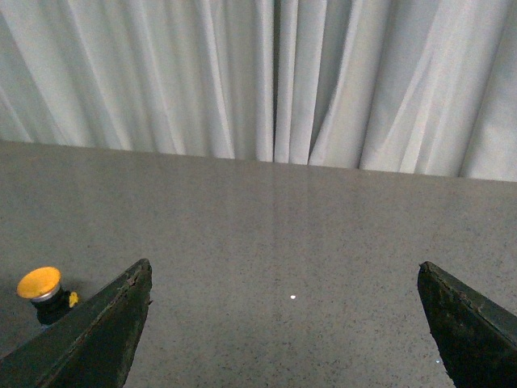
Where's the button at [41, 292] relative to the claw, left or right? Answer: It's left for the button at [41, 292].
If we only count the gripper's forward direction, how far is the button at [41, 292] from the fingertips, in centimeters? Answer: 15 cm or so.
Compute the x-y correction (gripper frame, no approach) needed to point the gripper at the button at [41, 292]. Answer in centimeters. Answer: Move the gripper 22 cm to the left and 17 cm down.
